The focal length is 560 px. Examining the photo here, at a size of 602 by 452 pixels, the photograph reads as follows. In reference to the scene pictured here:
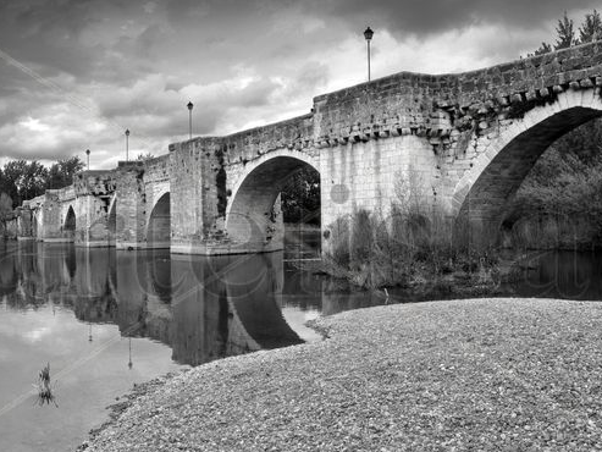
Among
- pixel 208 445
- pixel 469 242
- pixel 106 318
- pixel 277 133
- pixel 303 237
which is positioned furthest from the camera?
pixel 303 237

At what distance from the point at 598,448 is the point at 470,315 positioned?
415cm

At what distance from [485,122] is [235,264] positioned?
37.5ft

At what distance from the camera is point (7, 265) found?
24707 millimetres

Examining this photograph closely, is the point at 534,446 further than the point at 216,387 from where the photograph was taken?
No

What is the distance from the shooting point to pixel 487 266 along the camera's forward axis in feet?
44.3

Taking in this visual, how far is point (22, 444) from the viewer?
4763 millimetres

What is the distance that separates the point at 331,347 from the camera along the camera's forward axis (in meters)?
6.77

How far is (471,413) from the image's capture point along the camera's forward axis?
13.0 feet

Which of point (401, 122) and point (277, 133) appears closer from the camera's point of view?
point (401, 122)

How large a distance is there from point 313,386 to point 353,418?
3.07ft

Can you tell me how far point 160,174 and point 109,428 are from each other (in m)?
28.4

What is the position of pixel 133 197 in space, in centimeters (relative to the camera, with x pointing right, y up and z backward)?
(-1036, 178, -3446)

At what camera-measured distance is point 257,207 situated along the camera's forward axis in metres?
26.8

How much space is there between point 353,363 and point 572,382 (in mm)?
2062

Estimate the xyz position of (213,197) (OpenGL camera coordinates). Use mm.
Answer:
(-4056, 1322, -25782)

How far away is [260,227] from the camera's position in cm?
2750

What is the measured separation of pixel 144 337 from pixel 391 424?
5975 mm

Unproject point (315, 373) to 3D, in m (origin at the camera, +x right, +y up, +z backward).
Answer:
(0.14, -1.44, -5.50)

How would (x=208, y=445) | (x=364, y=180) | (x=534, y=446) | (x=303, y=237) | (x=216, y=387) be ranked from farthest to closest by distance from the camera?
(x=303, y=237) > (x=364, y=180) > (x=216, y=387) > (x=208, y=445) > (x=534, y=446)

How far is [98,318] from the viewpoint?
11078mm

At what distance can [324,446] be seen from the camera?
12.3 ft
